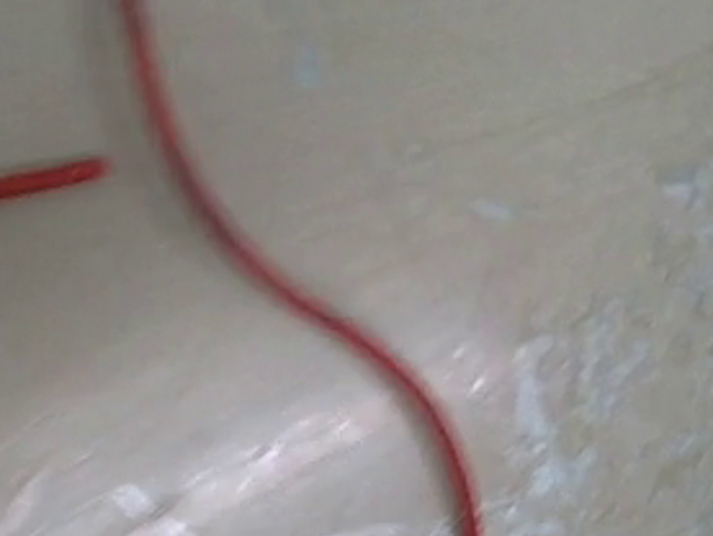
From the surface at x=691, y=374, how far is the surface at x=47, y=470? Round it. Don't use digits.
Thirteen centimetres.
Can you estimate how far the surface at x=16, y=289 is from the surface at x=469, y=297? Round it. Don't use digits.
Eight centimetres.
How far from the camera would you say the surface at x=691, y=374 is? Round it. Don't use digits.
Twenty-one centimetres.
Depth reading at the surface at x=47, y=470? Round it. Don't use digits.
Sixteen centimetres.
What's the distance to the surface at x=469, y=297 from the camera position? Round it. Don't use digits.
Nineteen centimetres.
